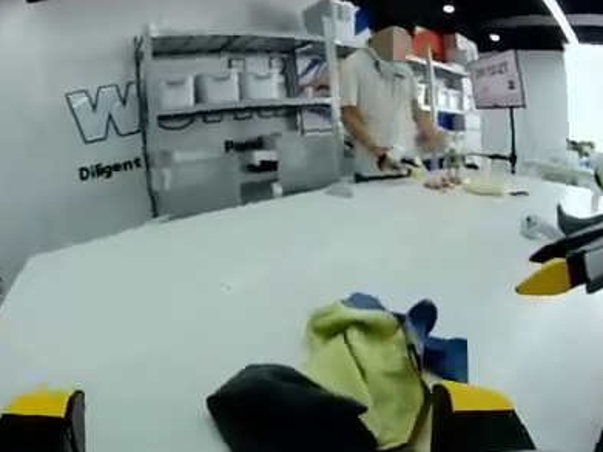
Estimate how far from the lens the spot at (128, 202) is. Measure in m. Just the number.
2.39
If I drew a straight line from the spot at (128, 202) to the spot at (77, 102), how long would it be, in m? Just the number.
0.95
Using depth, how far is the spot at (278, 349) from the spot at (253, 96), in m? Just the number.
2.21
Distance from camera to the spot at (77, 102): does it exceed 3.7 metres?
No
nearer the camera? the spot at (37, 219) or the spot at (278, 349)
spot at (278, 349)
From the camera, how far is the spot at (253, 96), in m? Just the number.
2.27
Is it the spot at (511, 88) or the spot at (60, 235) that's closer to the camera?
spot at (511, 88)
